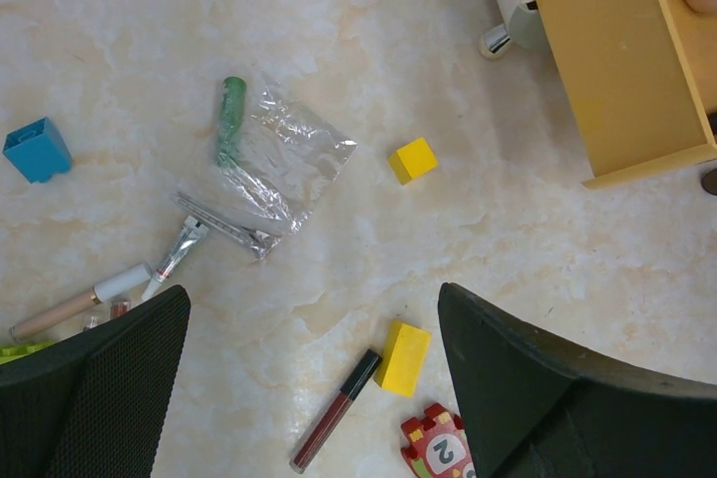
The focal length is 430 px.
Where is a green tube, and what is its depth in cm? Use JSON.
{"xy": [230, 118], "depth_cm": 32.8}
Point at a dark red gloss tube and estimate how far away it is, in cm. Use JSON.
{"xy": [363, 372], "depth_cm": 32.2}
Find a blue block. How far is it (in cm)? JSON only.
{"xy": [37, 154], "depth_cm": 30.3}
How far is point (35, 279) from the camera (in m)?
0.319
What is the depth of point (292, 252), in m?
0.338
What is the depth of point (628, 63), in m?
0.213
